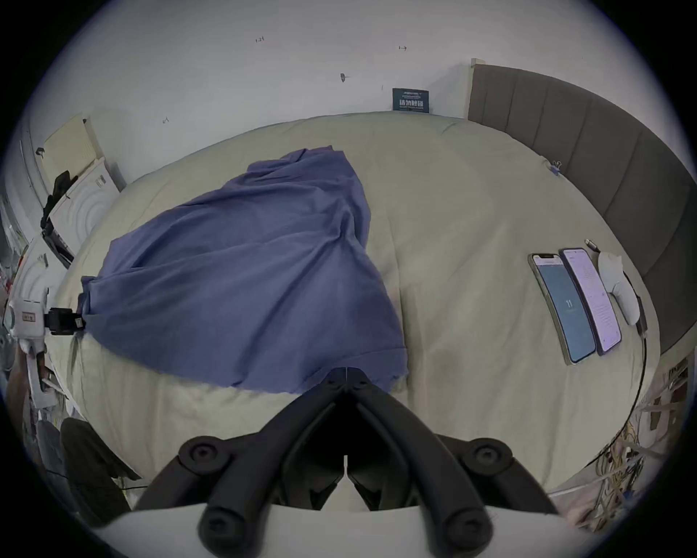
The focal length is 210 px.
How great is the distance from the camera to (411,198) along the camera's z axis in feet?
0.854

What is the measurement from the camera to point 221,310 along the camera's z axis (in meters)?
0.179

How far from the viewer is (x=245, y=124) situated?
2.426 feet

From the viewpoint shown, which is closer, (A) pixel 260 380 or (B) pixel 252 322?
(A) pixel 260 380

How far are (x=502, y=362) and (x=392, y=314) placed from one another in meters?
0.109

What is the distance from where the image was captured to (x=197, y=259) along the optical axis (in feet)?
0.688

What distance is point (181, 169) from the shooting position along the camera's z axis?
53.6cm

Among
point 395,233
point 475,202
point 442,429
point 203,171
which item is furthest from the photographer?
point 203,171

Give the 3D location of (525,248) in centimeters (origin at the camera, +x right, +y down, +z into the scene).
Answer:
(22.7, -4.0, 20.0)

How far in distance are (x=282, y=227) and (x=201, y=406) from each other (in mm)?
212

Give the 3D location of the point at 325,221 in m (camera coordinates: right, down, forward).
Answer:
(-0.027, -0.068, 0.235)

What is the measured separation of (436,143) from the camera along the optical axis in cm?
38.9

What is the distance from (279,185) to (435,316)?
0.262 metres

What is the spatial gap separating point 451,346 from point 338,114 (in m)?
0.983

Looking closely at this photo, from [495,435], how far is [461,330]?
97 mm

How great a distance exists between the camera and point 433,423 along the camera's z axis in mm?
118

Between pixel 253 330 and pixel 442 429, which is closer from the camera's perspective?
pixel 442 429

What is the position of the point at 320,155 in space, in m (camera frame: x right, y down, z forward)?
(-0.044, -0.195, 0.286)

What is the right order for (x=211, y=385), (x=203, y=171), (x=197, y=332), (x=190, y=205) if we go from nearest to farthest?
(x=211, y=385)
(x=197, y=332)
(x=190, y=205)
(x=203, y=171)

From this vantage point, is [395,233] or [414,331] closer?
[414,331]

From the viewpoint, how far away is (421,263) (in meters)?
0.198

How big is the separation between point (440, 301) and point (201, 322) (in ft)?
0.771

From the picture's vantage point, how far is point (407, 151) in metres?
0.362
